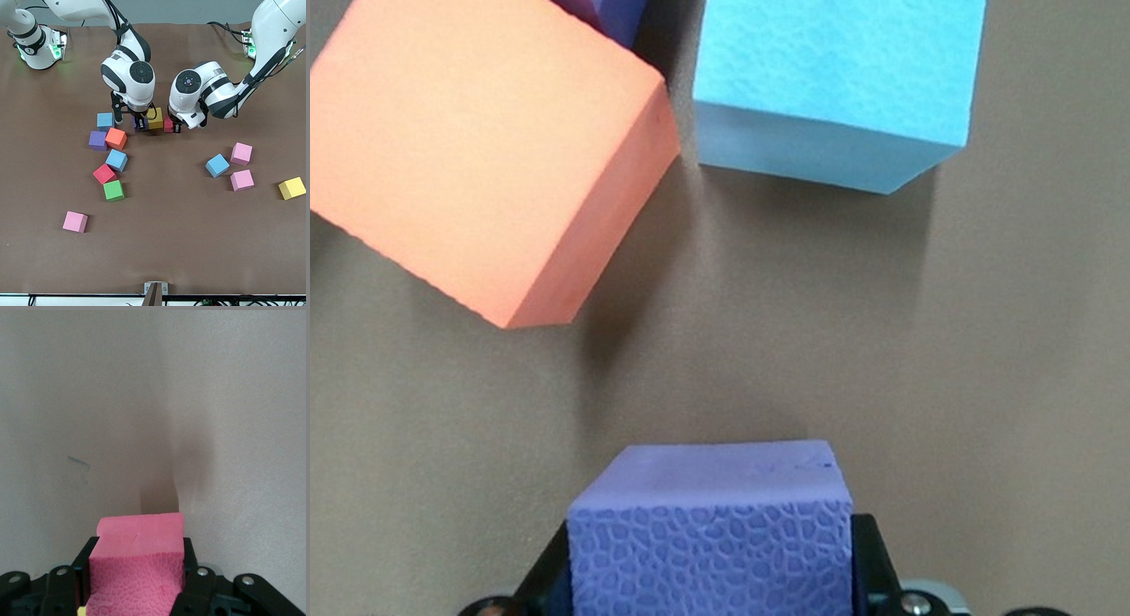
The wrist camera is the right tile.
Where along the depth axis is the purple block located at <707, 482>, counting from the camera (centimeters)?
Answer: 14.2 cm
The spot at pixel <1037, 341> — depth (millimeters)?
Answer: 190 mm
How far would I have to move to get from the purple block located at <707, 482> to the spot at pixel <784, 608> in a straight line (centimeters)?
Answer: 3.1 cm
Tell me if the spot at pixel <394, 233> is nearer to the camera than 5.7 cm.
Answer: no
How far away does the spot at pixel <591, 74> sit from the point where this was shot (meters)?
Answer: 0.131 m
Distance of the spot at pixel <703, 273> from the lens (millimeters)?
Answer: 189 mm
